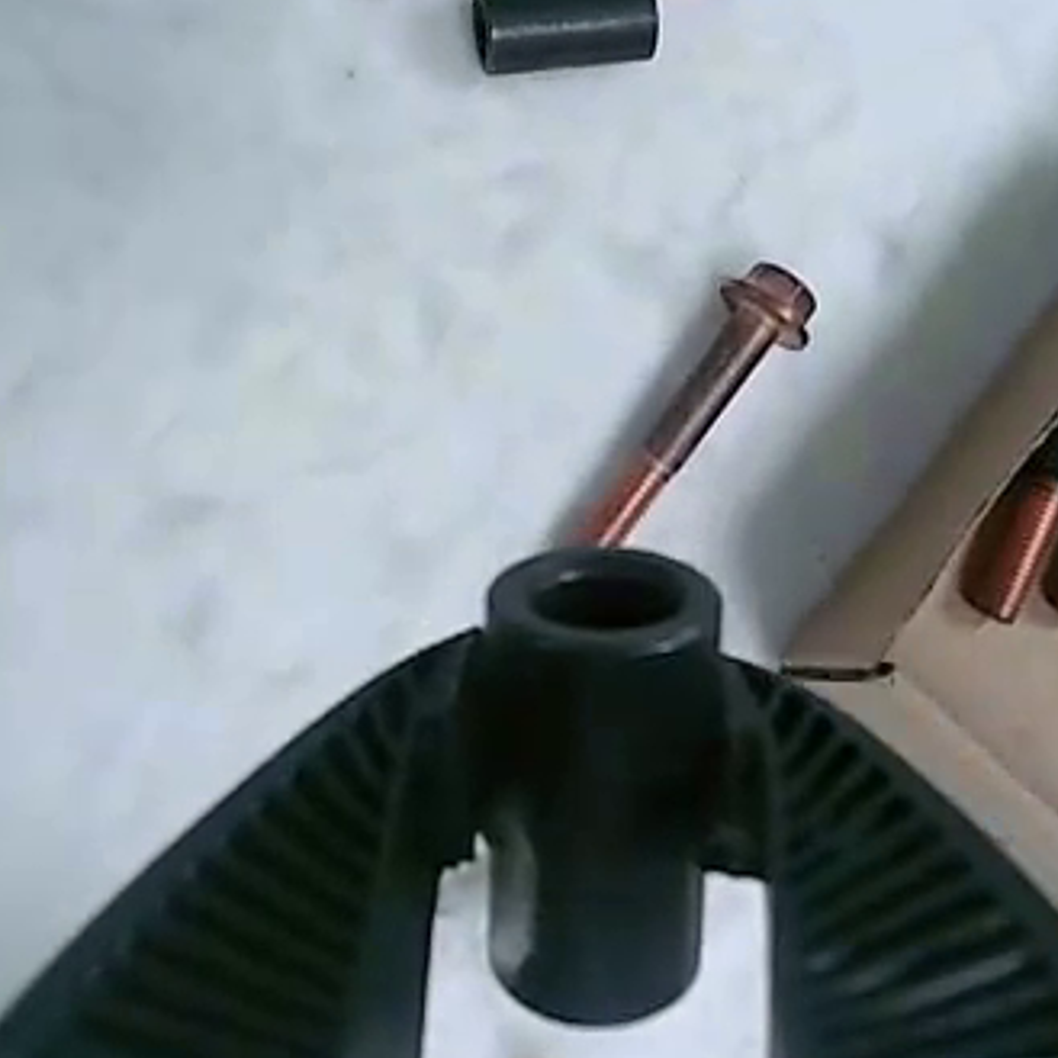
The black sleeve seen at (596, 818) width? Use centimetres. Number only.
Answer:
2
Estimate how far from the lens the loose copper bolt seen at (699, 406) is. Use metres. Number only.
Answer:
0.28
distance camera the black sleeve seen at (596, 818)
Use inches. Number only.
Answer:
5
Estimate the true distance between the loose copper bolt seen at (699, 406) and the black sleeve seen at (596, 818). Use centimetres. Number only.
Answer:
16
